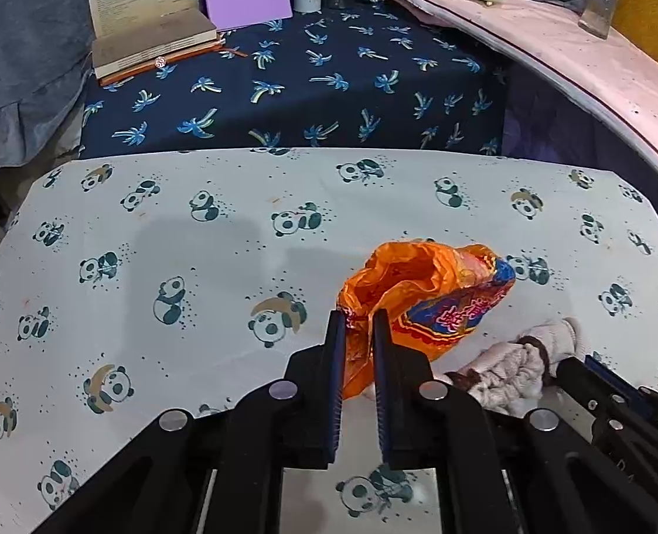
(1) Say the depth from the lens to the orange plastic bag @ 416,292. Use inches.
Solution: 4.9
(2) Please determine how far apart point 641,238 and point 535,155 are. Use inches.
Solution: 17.1
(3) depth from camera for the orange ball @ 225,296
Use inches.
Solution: not in this picture
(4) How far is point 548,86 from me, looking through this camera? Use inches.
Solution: 20.3
